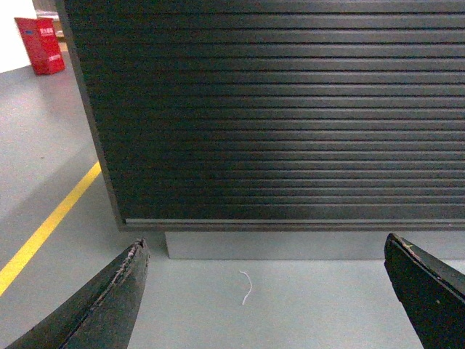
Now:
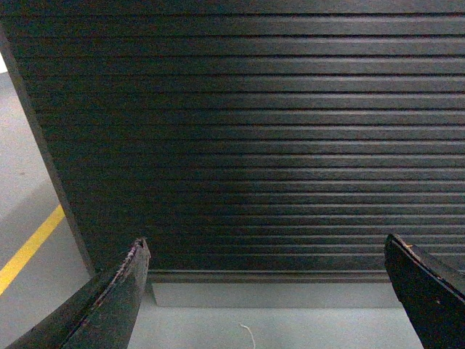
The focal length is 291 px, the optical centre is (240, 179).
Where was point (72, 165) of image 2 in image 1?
[112, 128]
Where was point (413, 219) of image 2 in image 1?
[379, 175]
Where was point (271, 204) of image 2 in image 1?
[266, 162]
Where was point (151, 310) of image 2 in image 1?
[163, 263]
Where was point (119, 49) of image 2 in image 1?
[154, 38]
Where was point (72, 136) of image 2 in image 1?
[114, 104]
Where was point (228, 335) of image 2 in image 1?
[231, 280]
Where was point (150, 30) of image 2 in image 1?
[177, 23]
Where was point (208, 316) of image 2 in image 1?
[214, 266]
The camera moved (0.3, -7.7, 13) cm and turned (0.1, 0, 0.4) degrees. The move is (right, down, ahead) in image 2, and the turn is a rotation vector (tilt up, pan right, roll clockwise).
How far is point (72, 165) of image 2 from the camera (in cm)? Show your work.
In image 1: (112, 128)
Lens distortion: small
Without the rotation = (112, 128) rotated by (-0.1, 0, -0.4) degrees = (112, 129)
Disparity in x = 112 - 72 = 40 px
Pixels from centre = 112 - 240 = -128 px
Depth = (focal length × move right - pixels from centre × move ahead) / disparity = (291 × 0.3 - (-128) × 13) / 40 = (87.3 - (-1664)) / 40 = 1751.3 / 40 = 43.8 cm
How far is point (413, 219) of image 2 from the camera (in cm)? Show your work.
In image 1: (379, 175)
Lens distortion: small
Without the rotation = (379, 175) rotated by (-0.1, 0, -0.4) degrees = (379, 175)
Disparity in y = 175 - 219 = -44 px
Pixels from centre = 175 - 179 = -4 px
Depth = (focal length × move down - pixels from centre × move ahead) / disparity = (291 × (-7.7) - (-4) × 13) / (-44) = (-2240.7 - (-52)) / (-44) = -2188.7 / (-44) = 49.7 cm
